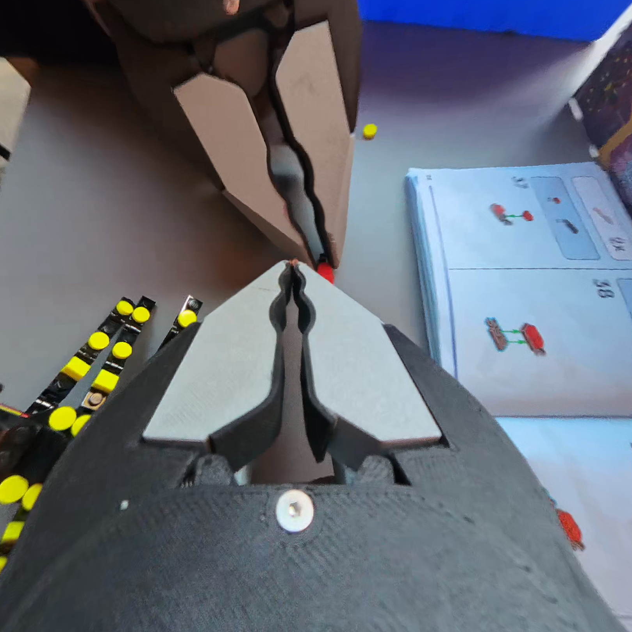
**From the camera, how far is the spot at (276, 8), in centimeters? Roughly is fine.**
approximately 11 cm

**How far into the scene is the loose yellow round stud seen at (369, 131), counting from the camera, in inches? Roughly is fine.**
approximately 8 in

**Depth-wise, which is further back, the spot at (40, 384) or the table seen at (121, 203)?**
the table seen at (121, 203)

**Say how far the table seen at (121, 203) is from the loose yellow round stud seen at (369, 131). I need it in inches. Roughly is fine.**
approximately 6 in

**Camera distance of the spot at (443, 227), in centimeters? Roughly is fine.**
approximately 16 cm

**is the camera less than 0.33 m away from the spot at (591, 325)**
yes

